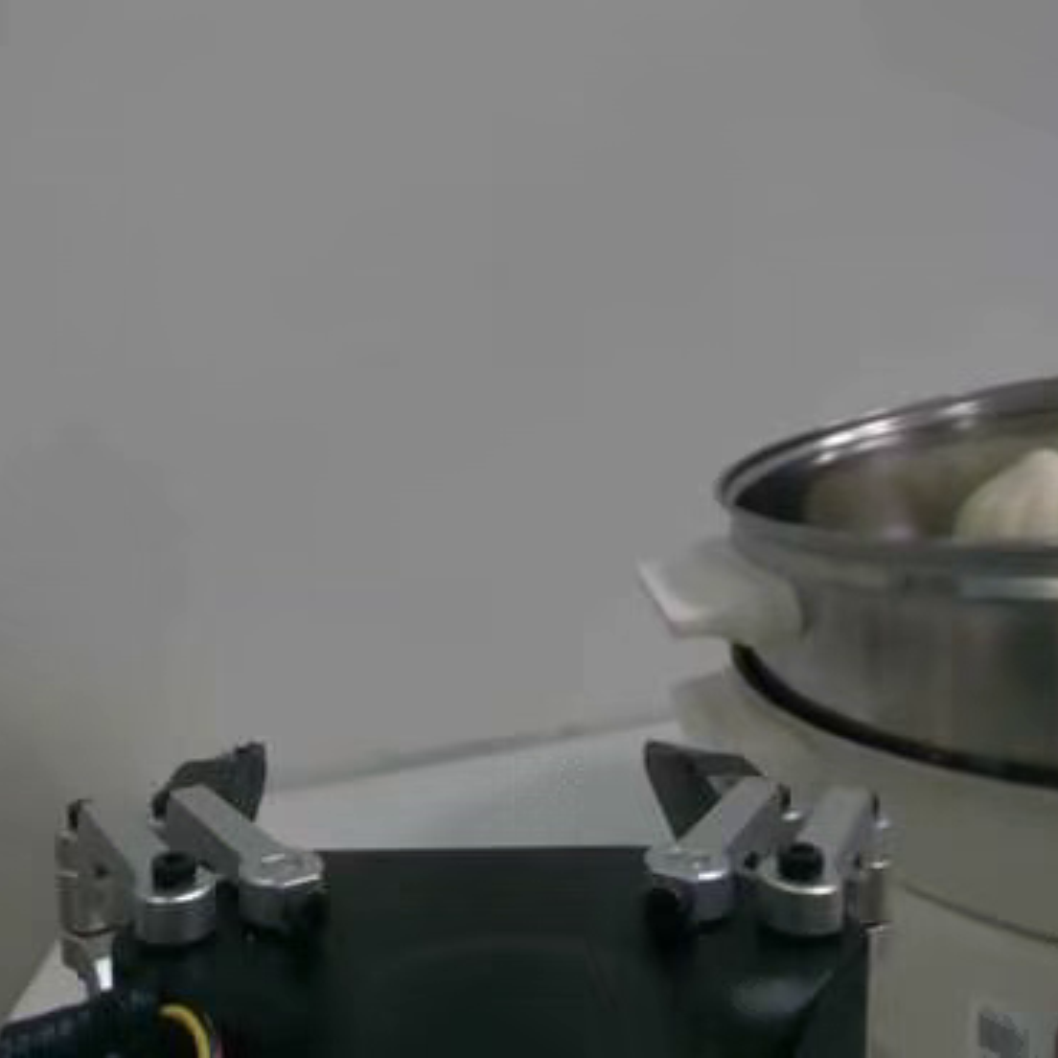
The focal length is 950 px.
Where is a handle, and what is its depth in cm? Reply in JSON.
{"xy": [723, 599], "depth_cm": 34.3}
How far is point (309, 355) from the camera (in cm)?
66.3
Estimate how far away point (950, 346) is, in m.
0.64
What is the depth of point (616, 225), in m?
0.63
